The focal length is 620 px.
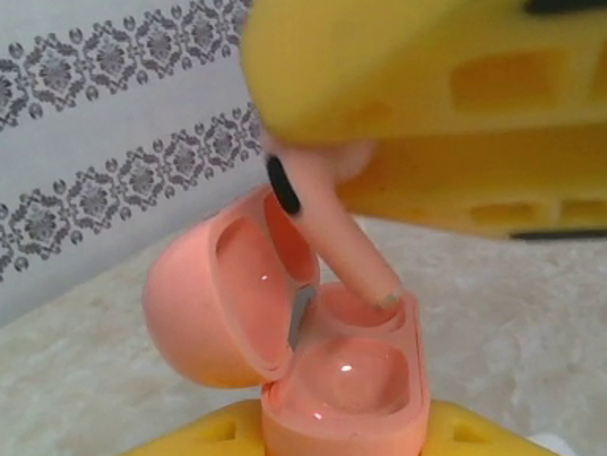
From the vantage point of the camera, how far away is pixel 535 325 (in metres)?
0.498

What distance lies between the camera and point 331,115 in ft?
0.205

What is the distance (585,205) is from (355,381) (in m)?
0.042

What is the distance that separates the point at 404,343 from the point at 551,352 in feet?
1.409

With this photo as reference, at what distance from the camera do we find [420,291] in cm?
56.1

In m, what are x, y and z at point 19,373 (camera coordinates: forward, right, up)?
(0.525, -0.233, -0.119)

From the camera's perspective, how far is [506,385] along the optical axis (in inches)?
17.49

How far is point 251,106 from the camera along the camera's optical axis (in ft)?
2.563

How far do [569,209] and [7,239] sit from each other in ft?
1.937

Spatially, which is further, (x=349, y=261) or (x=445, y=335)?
(x=445, y=335)

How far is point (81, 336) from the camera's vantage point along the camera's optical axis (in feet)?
1.838

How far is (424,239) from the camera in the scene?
64.1 centimetres

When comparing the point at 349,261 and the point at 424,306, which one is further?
the point at 424,306

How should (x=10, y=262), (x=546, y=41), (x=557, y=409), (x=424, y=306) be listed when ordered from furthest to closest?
1. (x=10, y=262)
2. (x=424, y=306)
3. (x=557, y=409)
4. (x=546, y=41)

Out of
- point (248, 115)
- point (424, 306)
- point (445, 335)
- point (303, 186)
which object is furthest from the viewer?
point (248, 115)

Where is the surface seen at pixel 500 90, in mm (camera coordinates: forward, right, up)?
(59, 19, 13)

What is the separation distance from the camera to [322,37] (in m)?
0.060

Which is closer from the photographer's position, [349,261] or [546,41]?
[546,41]

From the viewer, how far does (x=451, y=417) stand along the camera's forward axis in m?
0.082

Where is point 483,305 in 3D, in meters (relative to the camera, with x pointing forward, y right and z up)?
(0.530, 0.156, -0.067)

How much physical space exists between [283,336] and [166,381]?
1.435 feet

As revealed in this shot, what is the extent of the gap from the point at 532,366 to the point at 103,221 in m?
0.446
